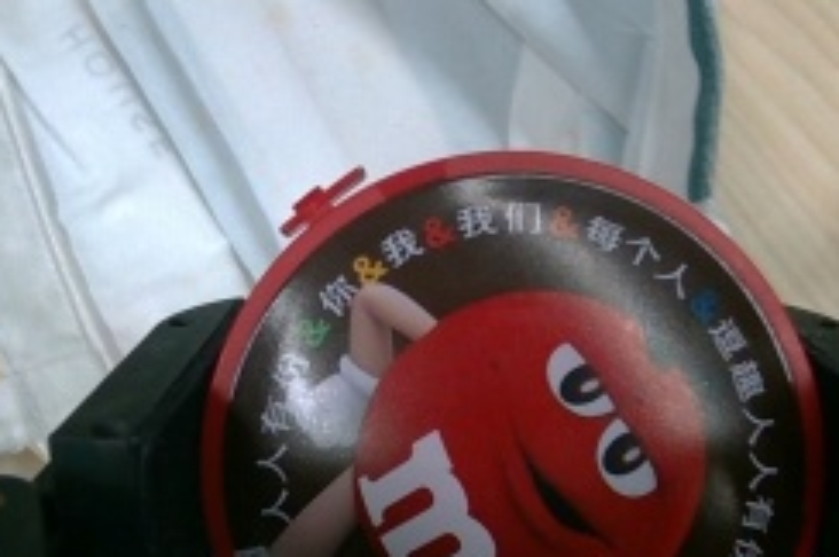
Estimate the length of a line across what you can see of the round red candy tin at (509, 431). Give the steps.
Physical size ≈ 6.1 cm
Opposite edges: (208, 431), (816, 431)
Apparent size = 816 − 208 = 608 px
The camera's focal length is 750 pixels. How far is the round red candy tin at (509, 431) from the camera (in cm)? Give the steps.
Distance from the camera = focal length × physical size ÷ apparent size = 750 × 6.1 ÷ 608 = 7.5 cm
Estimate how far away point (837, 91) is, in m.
0.27
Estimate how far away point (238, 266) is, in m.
0.25
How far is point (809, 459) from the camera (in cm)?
7.5
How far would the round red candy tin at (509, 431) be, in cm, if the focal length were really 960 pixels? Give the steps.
Distance from the camera = focal length × physical size ÷ apparent size = 960 × 6.1 ÷ 608 = 9.6 cm
